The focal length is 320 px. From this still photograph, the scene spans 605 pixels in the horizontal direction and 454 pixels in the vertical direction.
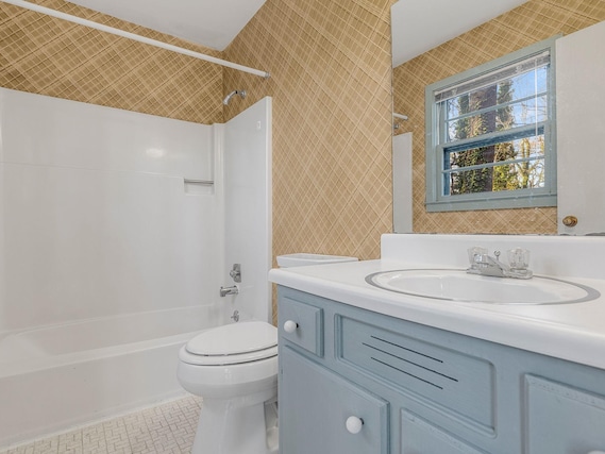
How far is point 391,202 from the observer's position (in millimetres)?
1297

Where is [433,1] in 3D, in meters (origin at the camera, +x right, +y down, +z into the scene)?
(0.47, -0.81, 1.18)

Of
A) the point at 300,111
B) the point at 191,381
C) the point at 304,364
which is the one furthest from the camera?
the point at 300,111

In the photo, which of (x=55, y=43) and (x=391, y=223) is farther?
(x=55, y=43)

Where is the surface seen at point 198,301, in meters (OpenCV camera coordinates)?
(-0.82, 0.59, 2.49)

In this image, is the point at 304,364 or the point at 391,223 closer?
the point at 304,364

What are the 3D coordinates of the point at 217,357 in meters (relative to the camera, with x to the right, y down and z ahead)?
(-0.34, 0.52, 1.26)

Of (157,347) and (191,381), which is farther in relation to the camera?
(157,347)

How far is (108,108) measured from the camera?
2.17 m

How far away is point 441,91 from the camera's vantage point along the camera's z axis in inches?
46.4

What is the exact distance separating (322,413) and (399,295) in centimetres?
41

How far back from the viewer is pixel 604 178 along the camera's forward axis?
2.79 feet

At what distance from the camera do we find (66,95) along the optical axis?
6.69ft

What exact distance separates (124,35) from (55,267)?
1.46m

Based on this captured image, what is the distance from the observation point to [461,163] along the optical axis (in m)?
1.13

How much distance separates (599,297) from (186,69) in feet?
8.95

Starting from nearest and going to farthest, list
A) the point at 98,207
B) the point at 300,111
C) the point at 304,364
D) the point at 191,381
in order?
the point at 304,364 → the point at 191,381 → the point at 300,111 → the point at 98,207

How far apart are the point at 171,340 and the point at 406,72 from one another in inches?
75.3

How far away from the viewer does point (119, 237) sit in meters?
2.20

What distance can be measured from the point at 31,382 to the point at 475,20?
2417mm

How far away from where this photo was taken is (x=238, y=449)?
4.28 feet

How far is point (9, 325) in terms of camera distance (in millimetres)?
1825

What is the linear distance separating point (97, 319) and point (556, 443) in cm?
240
